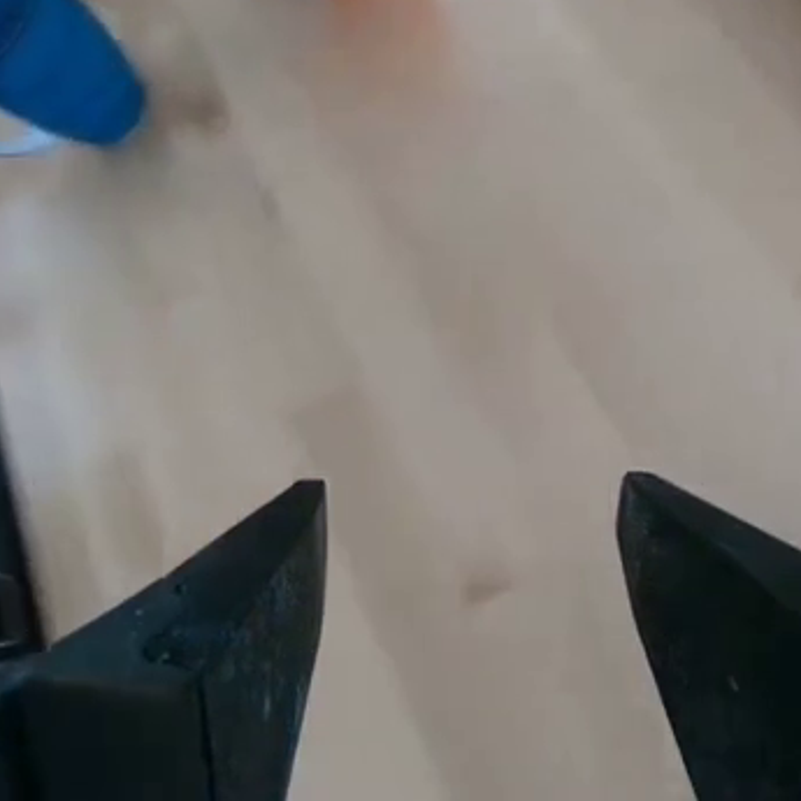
alignment move for the blue mug? Answer in a sentence.
To point right at the blue mug, I need to shift 8.8 in left and 3.2 in up.
What's the forward offset of the blue mug from the fingertips along the tool axis? Answer in a sentence.
Projected onto the approach axis, the distance from the fingertips to the blue mug comes to 14.4 in.
